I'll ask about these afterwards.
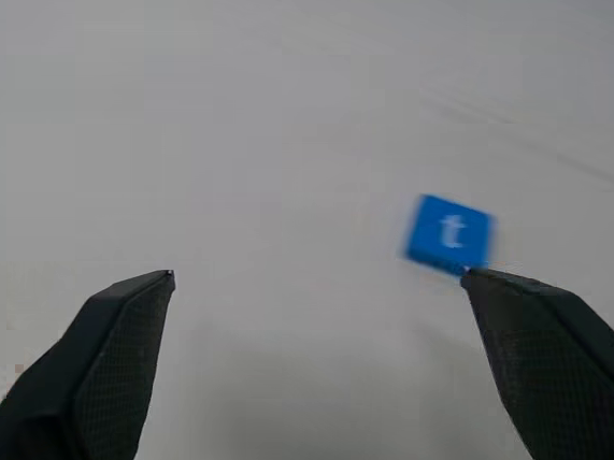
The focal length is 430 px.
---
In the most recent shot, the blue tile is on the right.
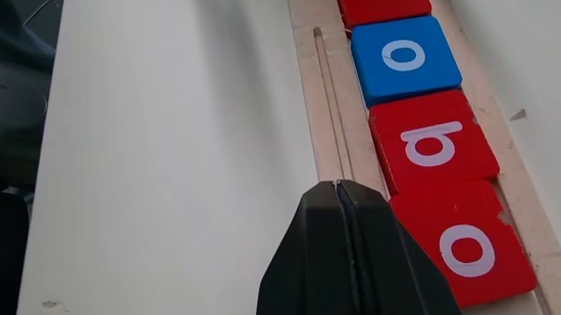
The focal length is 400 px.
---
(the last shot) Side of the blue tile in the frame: right.
